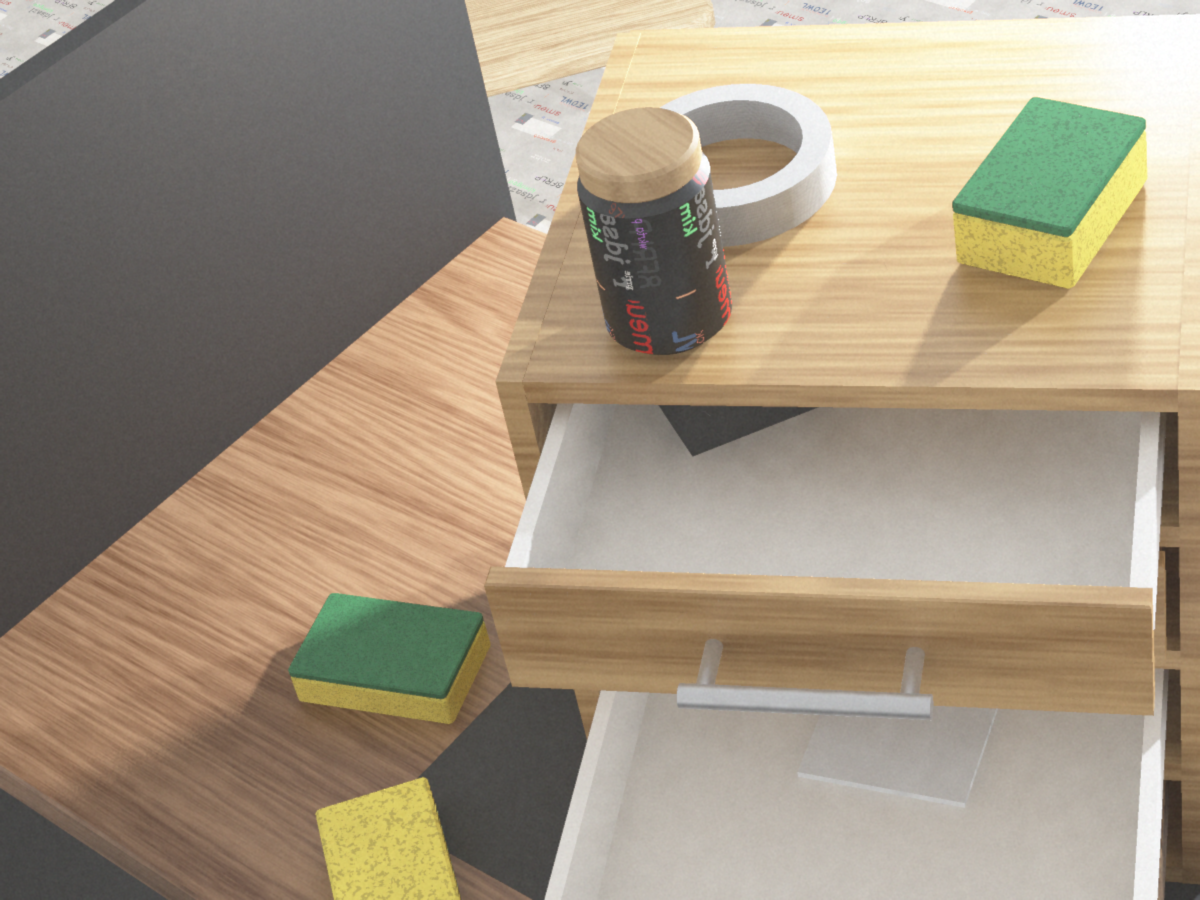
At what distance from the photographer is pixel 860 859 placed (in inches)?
47.86

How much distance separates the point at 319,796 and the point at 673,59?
0.48 m

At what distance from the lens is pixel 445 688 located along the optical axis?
57.03 inches

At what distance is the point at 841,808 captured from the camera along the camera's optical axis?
1.24 meters

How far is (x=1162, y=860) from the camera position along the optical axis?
1237mm

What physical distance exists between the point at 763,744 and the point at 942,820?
10.8 centimetres

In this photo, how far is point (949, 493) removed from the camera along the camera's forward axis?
1.16 meters

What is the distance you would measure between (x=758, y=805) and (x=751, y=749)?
0.04 meters

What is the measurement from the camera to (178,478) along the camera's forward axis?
65.55 inches

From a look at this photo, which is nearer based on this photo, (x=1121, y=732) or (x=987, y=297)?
(x=987, y=297)

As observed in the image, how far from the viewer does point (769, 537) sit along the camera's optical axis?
3.785 feet

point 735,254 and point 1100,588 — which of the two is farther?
point 735,254

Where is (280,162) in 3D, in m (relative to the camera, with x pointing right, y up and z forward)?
(-0.215, 0.193, 1.637)

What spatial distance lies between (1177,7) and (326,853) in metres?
2.56

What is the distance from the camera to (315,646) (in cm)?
149.2

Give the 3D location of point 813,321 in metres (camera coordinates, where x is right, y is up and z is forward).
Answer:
(0.100, 0.060, 1.138)

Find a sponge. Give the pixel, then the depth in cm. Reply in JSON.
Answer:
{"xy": [390, 657], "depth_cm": 147.5}

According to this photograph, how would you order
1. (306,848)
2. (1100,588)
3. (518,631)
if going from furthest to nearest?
(306,848)
(518,631)
(1100,588)
